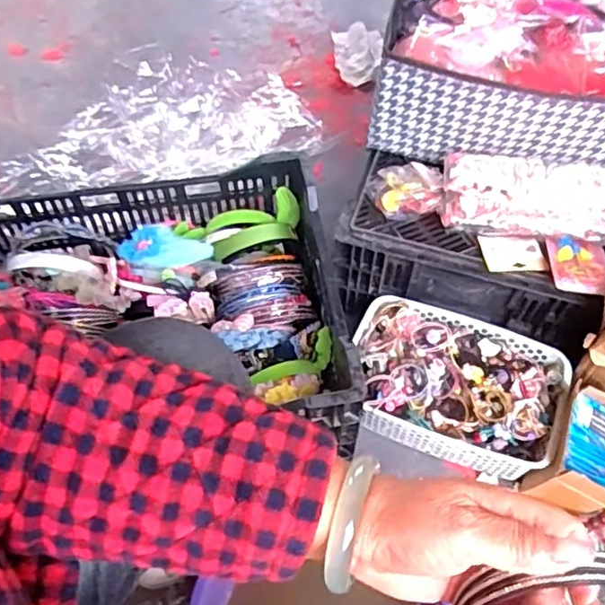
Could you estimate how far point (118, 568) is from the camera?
41.8 centimetres

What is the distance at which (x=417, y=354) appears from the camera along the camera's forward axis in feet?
2.744

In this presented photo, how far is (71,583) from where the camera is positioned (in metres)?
0.364

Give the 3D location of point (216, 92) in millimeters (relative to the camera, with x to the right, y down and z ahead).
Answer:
(-160, -392, 1164)

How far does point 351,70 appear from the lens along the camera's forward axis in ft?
4.585

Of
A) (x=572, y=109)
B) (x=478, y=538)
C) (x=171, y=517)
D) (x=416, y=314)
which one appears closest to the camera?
(x=478, y=538)

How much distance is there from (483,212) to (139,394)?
0.599 meters

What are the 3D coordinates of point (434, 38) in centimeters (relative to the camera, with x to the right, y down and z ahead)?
(17.4, -34.8, 81.6)

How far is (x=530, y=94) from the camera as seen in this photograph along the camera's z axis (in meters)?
0.753

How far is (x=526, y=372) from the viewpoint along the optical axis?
0.837m

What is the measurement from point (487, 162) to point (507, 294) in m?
0.188

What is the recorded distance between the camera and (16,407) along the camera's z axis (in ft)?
1.012

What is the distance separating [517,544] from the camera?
27.5cm

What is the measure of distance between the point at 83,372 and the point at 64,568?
0.135 metres

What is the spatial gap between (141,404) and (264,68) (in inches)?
48.22

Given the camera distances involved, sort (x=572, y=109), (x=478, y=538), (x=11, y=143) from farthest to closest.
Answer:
(x=11, y=143)
(x=572, y=109)
(x=478, y=538)

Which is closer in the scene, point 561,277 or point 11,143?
point 561,277

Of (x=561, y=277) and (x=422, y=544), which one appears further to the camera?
(x=561, y=277)

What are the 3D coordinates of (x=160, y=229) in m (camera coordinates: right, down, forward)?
(-0.210, -0.107, 0.907)

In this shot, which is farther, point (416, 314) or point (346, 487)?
point (416, 314)

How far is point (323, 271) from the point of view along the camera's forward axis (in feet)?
2.619

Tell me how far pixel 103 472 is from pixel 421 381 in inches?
22.31

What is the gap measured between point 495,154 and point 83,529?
744 millimetres
